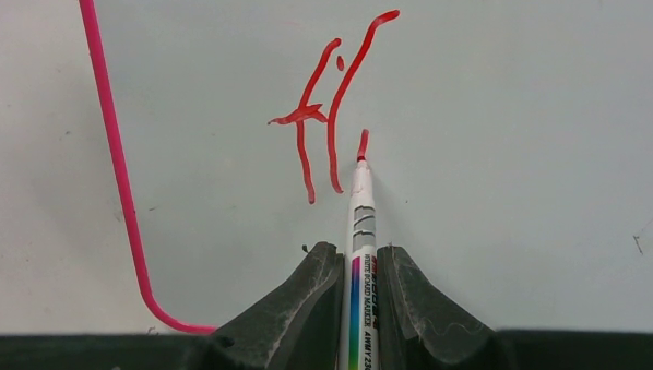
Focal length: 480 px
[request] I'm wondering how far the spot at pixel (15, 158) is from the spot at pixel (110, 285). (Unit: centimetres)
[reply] 12.9 cm.
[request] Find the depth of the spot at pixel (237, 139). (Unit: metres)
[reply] 0.209 m.
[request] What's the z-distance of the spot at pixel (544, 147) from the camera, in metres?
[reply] 0.187 m.
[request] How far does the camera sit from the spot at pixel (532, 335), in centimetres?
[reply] 3.2 cm.
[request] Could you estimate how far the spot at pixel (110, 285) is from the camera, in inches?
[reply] 11.6 in.
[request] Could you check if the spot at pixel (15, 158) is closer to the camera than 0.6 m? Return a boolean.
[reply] True
